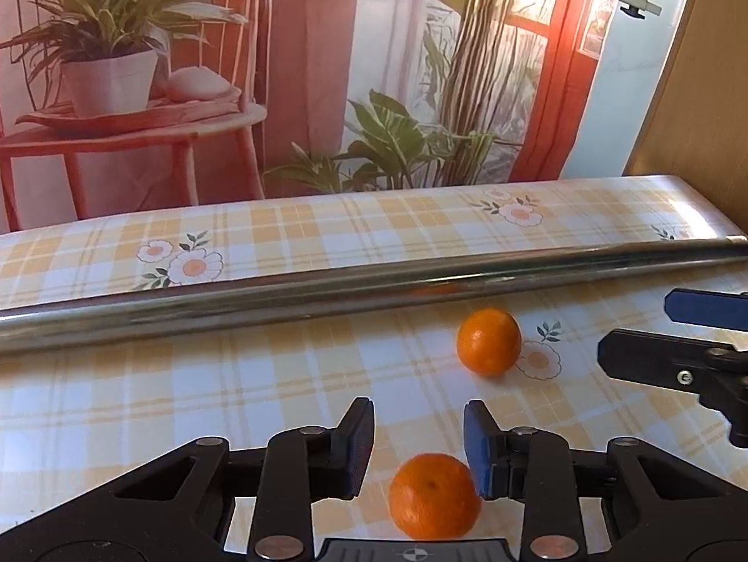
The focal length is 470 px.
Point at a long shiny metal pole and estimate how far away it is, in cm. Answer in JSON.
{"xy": [305, 295], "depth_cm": 25.8}
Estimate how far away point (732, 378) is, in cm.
11.9
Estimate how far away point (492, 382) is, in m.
0.260
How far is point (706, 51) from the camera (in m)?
0.468
